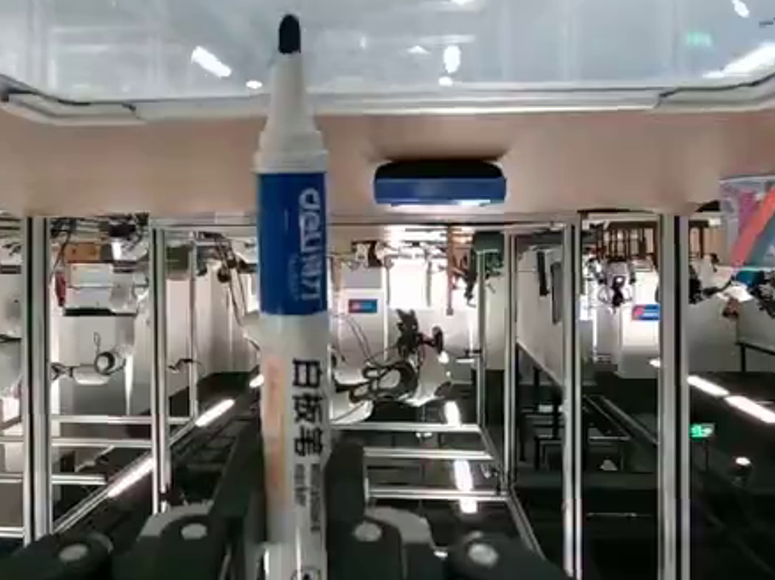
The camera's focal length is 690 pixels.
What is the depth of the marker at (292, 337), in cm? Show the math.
True span ≈ 1.3 cm
Endpoints: (261, 338), (327, 337)
Span in pixels = √((327 - 261)² + (338 - 337)²) = 66 px
Depth = focal length · true span / span in pixels = 690 · 1.3 / 66 = 13.6 cm
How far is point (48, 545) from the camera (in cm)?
10.3
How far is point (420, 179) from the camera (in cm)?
55.1
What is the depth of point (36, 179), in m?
0.622
